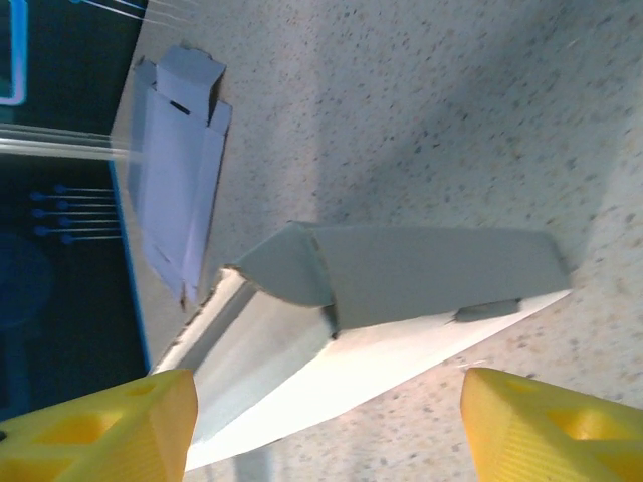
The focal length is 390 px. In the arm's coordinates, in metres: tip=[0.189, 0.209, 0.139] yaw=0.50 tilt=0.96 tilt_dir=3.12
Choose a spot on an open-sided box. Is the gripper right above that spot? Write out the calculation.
Open-sided box: pixel (422, 266)
Where the gripper would land: (553, 313)
Gap right in the picture: about 0.000 m
Gap up in the picture: about 0.027 m
Picture right, in the arm's axes = (cos(yaw), sin(yaw)) = (cos(0.50), sin(0.50)) = (0.878, 0.479)
Picture up, in the arm's axes = (-sin(yaw), cos(yaw)) = (-0.479, 0.878)
Move = gap right * picture right + gap up * picture up = 0.000 * (0.878, 0.479) + 0.027 * (-0.479, 0.878) = (-0.013, 0.024) m
New position = tip + move = (0.189, 0.209) + (-0.013, 0.024) = (0.176, 0.233) m
Distance to move = sqrt((-0.013)^2 + 0.024^2) = 0.027 m
Lined up (within 0.02 m)? 0.027 >= 0.02, so no
